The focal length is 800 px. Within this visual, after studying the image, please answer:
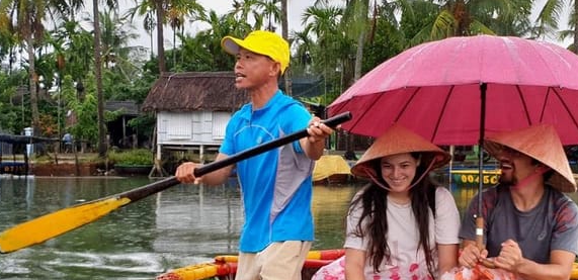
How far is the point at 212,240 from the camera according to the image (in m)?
10.8

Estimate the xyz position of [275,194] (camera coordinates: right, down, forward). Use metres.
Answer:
(-0.06, 0.25, 3.63)

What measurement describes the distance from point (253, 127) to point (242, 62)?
33 cm

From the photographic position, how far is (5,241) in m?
4.41

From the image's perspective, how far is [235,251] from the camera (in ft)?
31.5

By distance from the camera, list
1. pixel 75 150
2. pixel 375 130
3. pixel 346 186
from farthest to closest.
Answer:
1. pixel 75 150
2. pixel 346 186
3. pixel 375 130

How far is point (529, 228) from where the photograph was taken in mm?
3372

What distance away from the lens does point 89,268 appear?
8.54 m

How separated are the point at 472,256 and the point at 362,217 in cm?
54

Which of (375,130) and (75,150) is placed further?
(75,150)

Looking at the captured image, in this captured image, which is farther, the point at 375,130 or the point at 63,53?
the point at 63,53

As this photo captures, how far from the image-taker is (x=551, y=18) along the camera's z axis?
80.9ft

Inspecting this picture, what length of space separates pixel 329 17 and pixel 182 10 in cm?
639

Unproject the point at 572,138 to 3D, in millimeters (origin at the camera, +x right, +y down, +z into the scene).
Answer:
(1485, -6, 4138)

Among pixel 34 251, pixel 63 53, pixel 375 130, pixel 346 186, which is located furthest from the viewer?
pixel 63 53

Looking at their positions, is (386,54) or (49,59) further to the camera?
(49,59)

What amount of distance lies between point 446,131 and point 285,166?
3.74 ft

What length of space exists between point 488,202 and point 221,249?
6.75m

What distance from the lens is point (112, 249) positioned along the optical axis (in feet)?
32.9

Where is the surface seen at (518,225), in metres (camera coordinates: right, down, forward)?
(0.99, 0.37, 3.40)

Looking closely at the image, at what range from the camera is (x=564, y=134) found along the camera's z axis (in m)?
4.15

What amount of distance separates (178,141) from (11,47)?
14337mm

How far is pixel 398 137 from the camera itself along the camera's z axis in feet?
11.4
